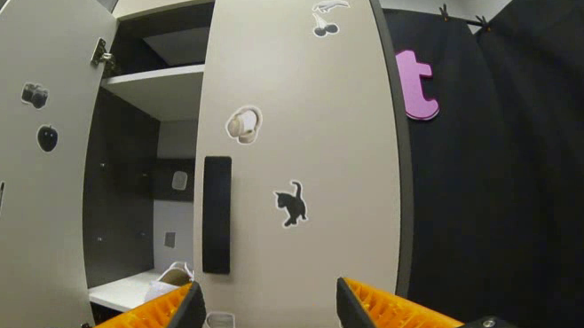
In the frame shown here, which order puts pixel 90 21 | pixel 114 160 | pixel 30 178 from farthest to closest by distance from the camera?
pixel 114 160
pixel 90 21
pixel 30 178

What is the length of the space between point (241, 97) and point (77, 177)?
1.040ft

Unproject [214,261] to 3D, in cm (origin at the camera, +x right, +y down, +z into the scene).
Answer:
(-8.1, 12.1, 28.1)

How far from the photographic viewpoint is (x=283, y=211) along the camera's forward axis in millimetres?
328

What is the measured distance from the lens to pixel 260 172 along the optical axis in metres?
0.337

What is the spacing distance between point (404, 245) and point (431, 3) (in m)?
1.943

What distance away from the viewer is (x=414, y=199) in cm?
77.5

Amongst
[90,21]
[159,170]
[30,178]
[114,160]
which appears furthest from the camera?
[159,170]

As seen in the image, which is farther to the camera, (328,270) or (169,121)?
(169,121)

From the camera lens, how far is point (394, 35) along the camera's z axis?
88.5 centimetres

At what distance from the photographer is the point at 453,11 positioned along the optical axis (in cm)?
144.2

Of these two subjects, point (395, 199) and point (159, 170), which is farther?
point (159, 170)

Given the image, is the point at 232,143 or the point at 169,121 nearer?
the point at 232,143

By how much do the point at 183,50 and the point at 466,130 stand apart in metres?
0.875

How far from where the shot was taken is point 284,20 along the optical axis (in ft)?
1.250

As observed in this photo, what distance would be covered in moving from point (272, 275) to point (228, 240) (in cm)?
8.0

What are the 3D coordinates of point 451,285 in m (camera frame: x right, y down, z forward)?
(0.495, 0.421, 0.693)

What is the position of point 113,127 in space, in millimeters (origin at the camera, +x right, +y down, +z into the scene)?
(-359, -81, 484)

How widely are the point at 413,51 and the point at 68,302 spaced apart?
120.9cm

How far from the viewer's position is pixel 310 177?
1.099 feet

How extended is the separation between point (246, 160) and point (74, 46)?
369mm

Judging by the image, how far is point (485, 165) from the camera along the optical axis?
754 millimetres

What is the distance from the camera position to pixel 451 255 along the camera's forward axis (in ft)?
2.351
